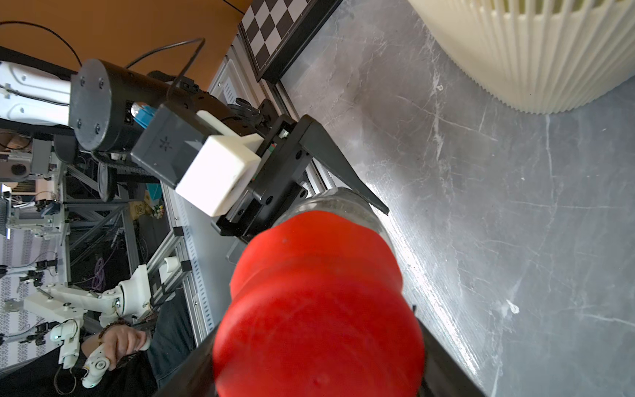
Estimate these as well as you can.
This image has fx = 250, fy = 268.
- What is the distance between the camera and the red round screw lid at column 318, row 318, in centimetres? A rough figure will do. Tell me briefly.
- Maybe 6 cm.
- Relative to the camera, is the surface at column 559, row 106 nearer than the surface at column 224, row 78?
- yep
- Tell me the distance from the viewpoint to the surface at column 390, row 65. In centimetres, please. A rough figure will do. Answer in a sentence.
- The depth is 35 cm.
